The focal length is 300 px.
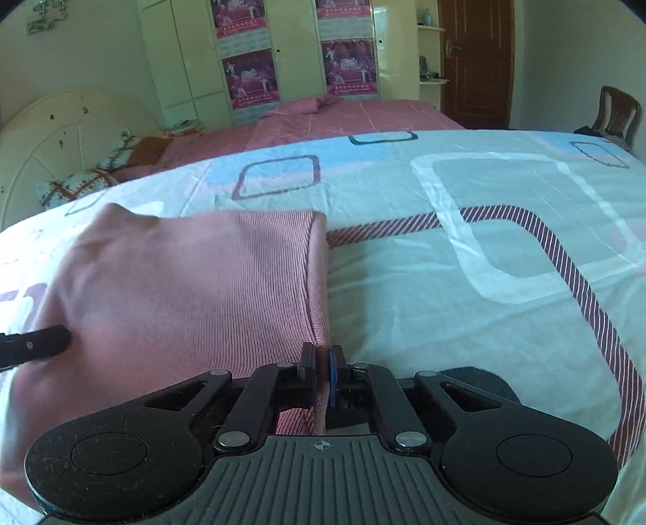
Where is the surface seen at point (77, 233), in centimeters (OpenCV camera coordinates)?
(-39.1, -7.3, 35.9)

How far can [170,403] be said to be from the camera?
0.072 metres

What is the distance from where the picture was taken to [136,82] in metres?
1.553

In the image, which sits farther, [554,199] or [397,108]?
[397,108]

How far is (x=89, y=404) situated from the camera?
12.2 cm

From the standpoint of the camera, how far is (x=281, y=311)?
159mm

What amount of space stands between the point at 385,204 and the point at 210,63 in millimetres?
2343

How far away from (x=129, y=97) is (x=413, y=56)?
2105mm

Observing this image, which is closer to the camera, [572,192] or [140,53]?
[572,192]

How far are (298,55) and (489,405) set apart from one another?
2402mm

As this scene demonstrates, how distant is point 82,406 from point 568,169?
57.3 cm

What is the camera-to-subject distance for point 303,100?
1.511 meters

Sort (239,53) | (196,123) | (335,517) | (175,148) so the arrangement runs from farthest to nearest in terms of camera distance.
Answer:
(196,123)
(239,53)
(175,148)
(335,517)

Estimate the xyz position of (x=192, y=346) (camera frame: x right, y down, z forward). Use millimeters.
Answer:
(-72, 37, 153)

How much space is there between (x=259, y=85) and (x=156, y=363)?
237.0 centimetres

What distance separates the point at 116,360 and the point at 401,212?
0.847ft

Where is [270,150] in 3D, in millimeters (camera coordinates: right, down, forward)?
(-81, -201, 435)

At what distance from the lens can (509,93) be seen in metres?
2.233

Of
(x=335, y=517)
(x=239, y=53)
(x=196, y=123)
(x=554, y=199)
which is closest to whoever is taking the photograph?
(x=335, y=517)

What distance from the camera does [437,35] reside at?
73.85 inches

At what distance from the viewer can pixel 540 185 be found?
28.1cm

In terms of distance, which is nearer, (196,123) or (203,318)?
(203,318)

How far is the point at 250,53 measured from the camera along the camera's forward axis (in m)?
1.734
